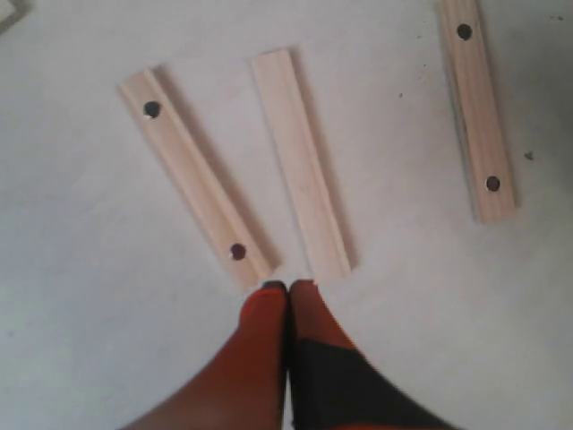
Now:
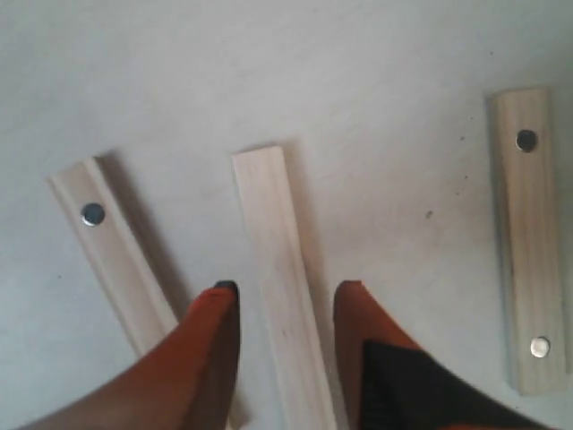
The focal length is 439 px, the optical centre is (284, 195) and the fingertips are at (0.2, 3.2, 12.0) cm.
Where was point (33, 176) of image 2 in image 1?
[105, 85]
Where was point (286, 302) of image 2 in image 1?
[301, 167]
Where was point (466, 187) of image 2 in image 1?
[426, 72]
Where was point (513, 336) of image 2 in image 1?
[472, 180]
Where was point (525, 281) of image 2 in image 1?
[474, 134]
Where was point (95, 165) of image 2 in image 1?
[151, 74]
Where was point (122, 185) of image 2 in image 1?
[171, 89]
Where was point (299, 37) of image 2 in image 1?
out of view
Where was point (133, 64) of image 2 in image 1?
out of view
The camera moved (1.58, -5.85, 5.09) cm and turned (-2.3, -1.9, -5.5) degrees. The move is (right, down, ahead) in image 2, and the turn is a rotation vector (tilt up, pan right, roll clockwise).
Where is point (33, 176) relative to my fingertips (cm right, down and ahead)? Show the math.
Same point in image 1: (105, 85)
Lens distortion: small
With the camera's turn undone = (105, 85) rotated by (2.3, 1.9, 5.5) degrees = (132, 52)
Parallax in y = 52 - 176 = -124 px
Pixels from centre = 52 - 195 = -143 px
Depth = (focal length * move down - pixels from centre * move ahead) / parallax = (439 * (-5.85) - (-143) * 5.09) / (-124) = (-2568.15 - (-727.87)) / (-124) = -1840.28 / (-124) = 14.8 cm
Right of the camera = (x - centre x) * depth / focal length = (33 - 284) * 14.8 / 439 = -8.5 cm
Down from the camera = (y - centre y) * depth / focal length = (176 - 195) * 14.8 / 439 = -0.6 cm
Offset = (right, down, depth) - fingertips = (-8.5, -0.6, 14.8) - (0.2, 3.2, 12.0) = (-8.7, -3.8, 2.8) cm
Between the fingers? no
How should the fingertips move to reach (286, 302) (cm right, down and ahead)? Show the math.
Same point in image 1: (301, 167)
Lens distortion: small
With the camera's turn undone = (301, 167) rotated by (2.3, 1.9, 5.5) degrees = (319, 152)
Parallax in y = 152 - 302 = -150 px
Pixels from centre = 152 - 195 = -43 px
Depth = (focal length * move down - pixels from centre * move ahead) / parallax = (439 * (-5.85) - (-43) * 5.09) / (-150) = (-2568.15 - (-218.87)) / (-150) = -2349.28 / (-150) = 15.7 cm
Right of the camera = (x - centre x) * depth / focal length = (286 - 284) * 15.7 / 439 = 0.1 cm
Down from the camera = (y - centre y) * depth / focal length = (302 - 195) * 15.7 / 439 = 3.8 cm
Offset = (right, down, depth) - fingertips = (0.1, 3.8, 15.7) - (0.2, 3.2, 12.0) = (-0.1, 0.6, 3.7) cm
Between the fingers? no
